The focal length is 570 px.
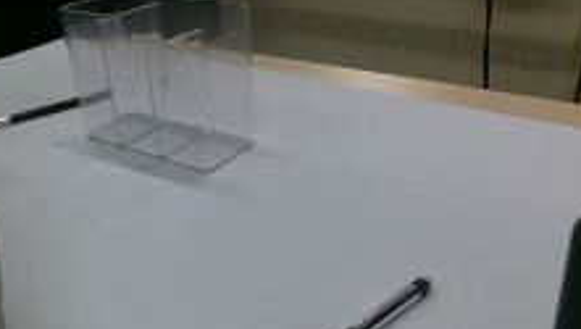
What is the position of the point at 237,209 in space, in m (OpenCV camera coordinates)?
(-0.032, 0.027, 0.340)

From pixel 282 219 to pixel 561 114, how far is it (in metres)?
0.30

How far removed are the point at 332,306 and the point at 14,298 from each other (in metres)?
0.16

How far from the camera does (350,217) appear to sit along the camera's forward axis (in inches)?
13.01

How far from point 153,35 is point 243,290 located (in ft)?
0.73

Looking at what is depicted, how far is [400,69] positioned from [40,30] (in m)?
0.98

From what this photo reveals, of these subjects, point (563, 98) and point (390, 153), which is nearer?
point (390, 153)

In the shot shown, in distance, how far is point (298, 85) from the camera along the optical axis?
527 millimetres

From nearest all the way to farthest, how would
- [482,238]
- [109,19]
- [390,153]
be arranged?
[482,238] < [109,19] < [390,153]

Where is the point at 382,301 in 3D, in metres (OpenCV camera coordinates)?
(0.042, 0.063, 0.266)

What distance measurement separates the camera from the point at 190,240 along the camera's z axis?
0.31 metres

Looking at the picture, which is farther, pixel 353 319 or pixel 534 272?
pixel 534 272

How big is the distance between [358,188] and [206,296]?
0.13m

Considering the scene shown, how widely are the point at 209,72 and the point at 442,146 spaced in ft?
0.56

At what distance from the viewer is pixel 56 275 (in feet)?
0.93

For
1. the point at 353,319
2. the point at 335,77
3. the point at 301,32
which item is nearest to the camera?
the point at 353,319

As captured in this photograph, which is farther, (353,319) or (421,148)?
(421,148)

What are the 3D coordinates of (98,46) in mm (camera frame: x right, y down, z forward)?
(-131, -81, 383)

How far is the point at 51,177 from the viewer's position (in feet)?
1.25

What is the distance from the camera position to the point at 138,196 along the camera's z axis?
35.7 centimetres

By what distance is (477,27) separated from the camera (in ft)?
4.99

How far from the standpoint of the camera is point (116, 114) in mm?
402

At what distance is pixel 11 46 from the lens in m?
1.03
